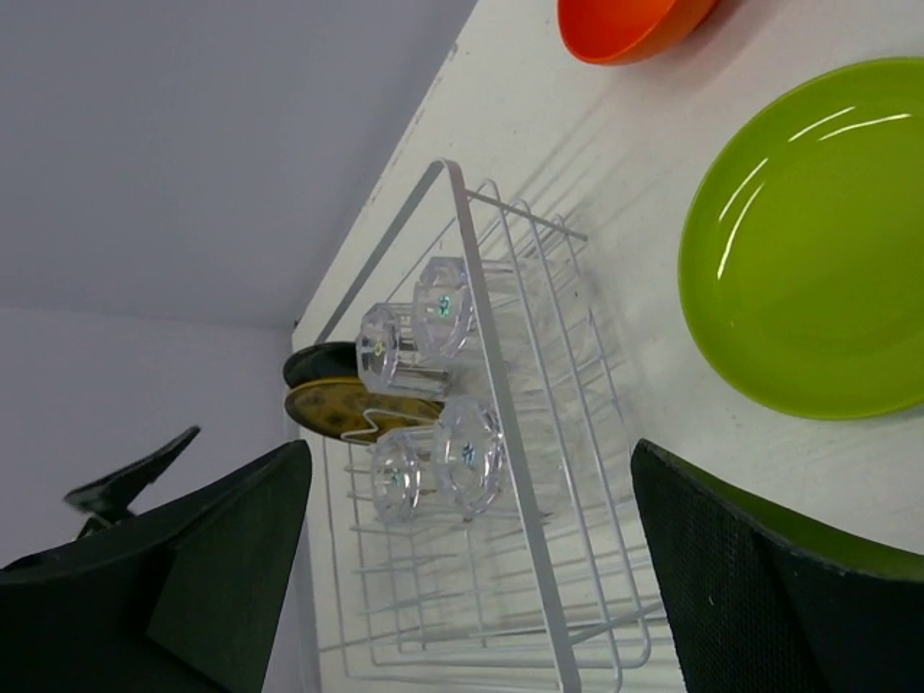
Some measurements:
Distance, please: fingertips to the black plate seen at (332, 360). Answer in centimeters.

34.6 centimeters

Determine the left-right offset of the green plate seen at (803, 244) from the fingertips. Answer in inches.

6.1 inches to the right

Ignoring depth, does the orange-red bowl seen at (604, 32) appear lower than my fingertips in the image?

no

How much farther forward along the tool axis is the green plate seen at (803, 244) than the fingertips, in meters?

0.126 meters

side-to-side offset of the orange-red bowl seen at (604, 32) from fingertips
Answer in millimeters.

79 millimeters to the right

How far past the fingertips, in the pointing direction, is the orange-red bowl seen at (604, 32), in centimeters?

28.2 centimeters

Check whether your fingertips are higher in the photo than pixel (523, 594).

yes

